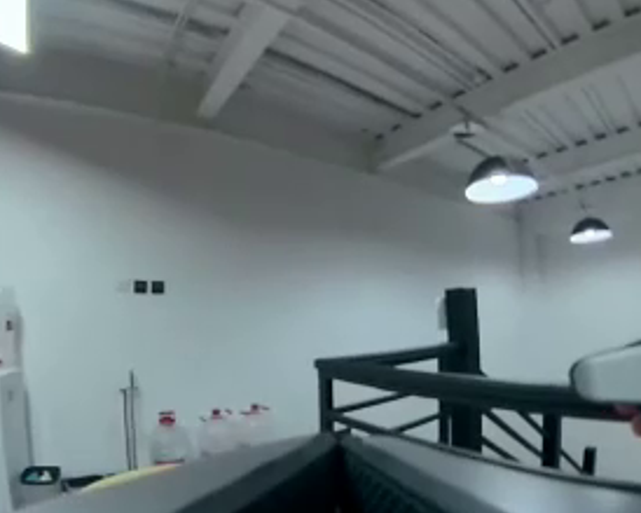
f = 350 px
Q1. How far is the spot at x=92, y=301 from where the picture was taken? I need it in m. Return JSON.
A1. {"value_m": 1.92}

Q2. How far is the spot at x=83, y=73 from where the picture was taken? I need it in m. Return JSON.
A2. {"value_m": 1.92}

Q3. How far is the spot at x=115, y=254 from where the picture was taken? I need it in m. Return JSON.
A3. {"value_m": 2.04}

